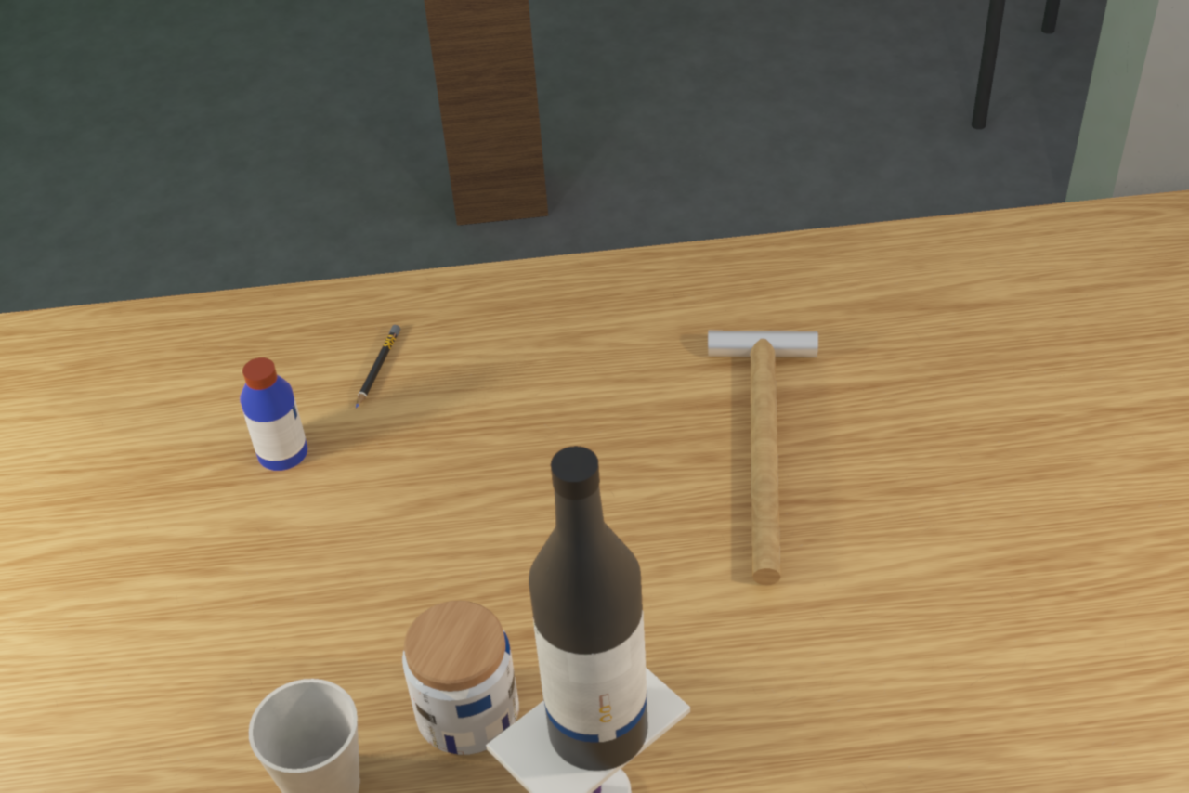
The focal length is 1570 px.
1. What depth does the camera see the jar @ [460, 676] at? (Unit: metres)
About 1.23 metres
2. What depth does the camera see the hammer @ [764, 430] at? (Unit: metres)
About 1.50 metres
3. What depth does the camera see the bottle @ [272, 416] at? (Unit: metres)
About 1.48 metres
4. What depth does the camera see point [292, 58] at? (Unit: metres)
About 3.41 metres
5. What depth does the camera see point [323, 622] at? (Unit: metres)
About 1.40 metres
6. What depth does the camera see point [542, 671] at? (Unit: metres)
About 1.11 metres
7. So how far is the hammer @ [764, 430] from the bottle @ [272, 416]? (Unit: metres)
About 0.46 metres
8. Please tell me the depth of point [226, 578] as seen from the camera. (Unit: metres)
About 1.44 metres
